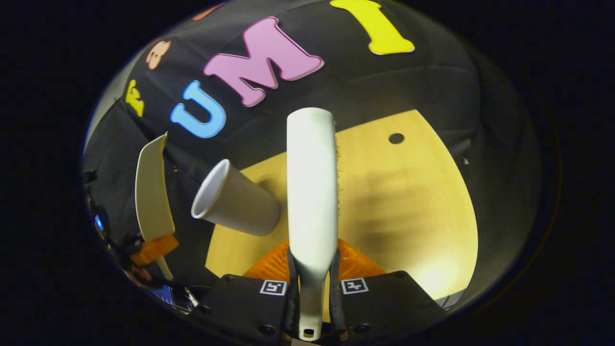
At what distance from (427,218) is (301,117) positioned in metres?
0.304

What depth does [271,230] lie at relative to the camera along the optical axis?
1.523 ft

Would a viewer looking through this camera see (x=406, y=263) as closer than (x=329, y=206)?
No

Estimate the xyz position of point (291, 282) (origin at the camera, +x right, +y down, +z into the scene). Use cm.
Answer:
(-0.7, 6.2, 7.6)

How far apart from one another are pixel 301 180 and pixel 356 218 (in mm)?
270

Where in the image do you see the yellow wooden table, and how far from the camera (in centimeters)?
[409, 206], 27.2 centimeters

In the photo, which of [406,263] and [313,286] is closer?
[313,286]

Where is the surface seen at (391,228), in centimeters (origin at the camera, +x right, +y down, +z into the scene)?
(17.3, 9.1, 27.1)

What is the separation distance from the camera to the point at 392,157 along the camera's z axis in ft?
1.200

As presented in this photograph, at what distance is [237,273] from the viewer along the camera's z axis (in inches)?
17.33

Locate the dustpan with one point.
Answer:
(151, 192)

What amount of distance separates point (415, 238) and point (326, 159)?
0.267 meters

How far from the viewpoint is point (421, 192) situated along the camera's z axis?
0.271m

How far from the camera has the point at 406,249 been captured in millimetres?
229

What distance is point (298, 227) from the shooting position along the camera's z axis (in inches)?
4.08

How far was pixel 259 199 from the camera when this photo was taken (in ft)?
1.336

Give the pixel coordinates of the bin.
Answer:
(235, 202)

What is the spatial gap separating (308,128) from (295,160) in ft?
0.085

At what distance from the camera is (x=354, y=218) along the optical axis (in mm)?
333

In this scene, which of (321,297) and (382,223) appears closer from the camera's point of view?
(321,297)

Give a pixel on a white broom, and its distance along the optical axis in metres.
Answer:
[311,182], 0.099 metres
